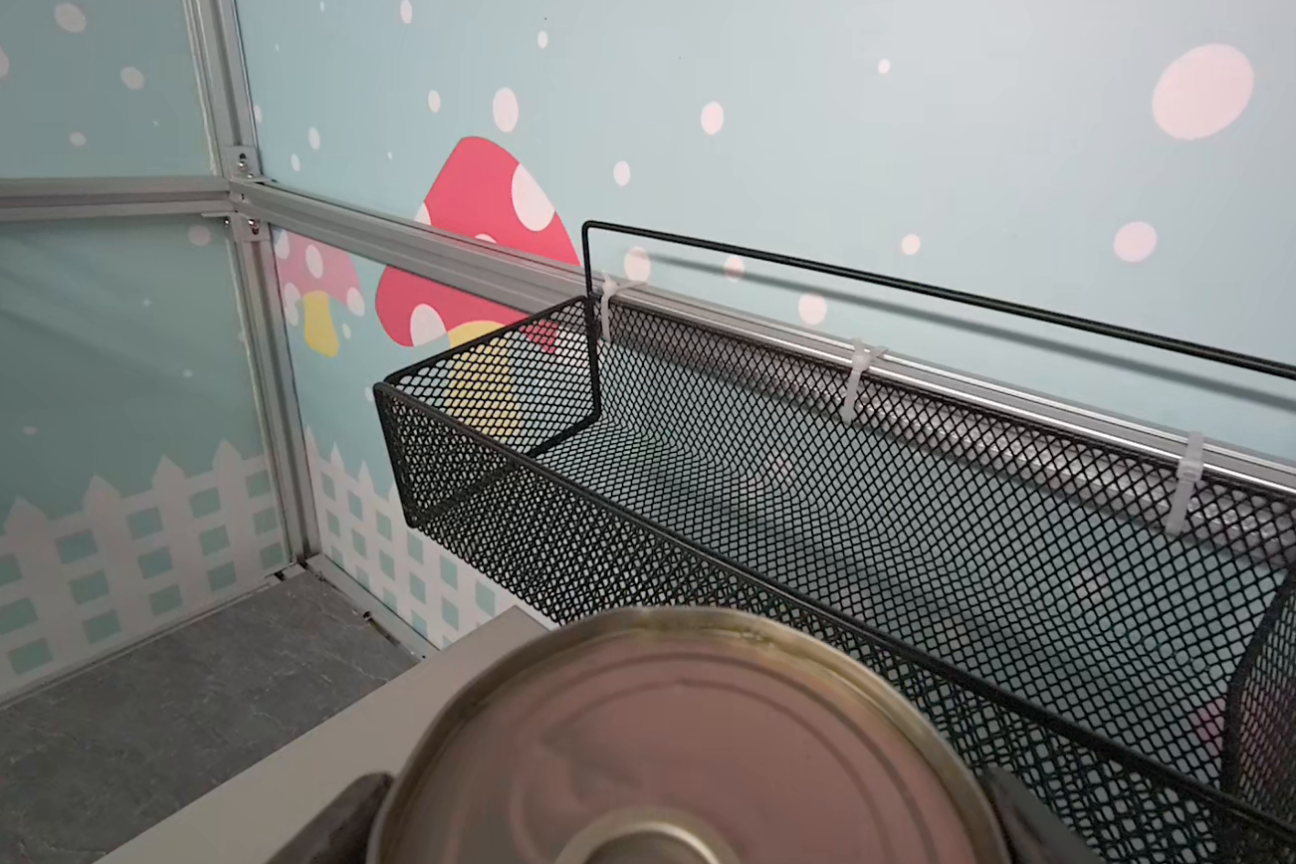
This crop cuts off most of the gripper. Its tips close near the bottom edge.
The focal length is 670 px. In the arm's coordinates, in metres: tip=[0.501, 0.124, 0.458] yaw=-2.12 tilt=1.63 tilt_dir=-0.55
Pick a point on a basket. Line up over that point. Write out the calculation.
Basket: pixel (1122, 657)
Going straight down, the gripper lands at: (676, 819)
Error right in the picture: about 0.215 m
Error up in the picture: about 0.173 m
Picture right, in the arm's axes = (cos(yaw), sin(yaw)) = (cos(-2.12), sin(-2.12)) = (-0.522, -0.853)
Picture up, in the arm's axes = (-sin(yaw), cos(yaw)) = (0.853, -0.522)
Move = error right * picture right + error up * picture up = 0.215 * (-0.522, -0.853) + 0.173 * (0.853, -0.522) = (0.035, -0.274) m
Target = tip + move = (0.501, 0.124) + (0.035, -0.274) = (0.536, -0.150) m
Distance to move = sqrt(0.035^2 + (-0.274)^2) = 0.276 m
Lined up already (within 0.02 m)? 0.276 >= 0.02, so no
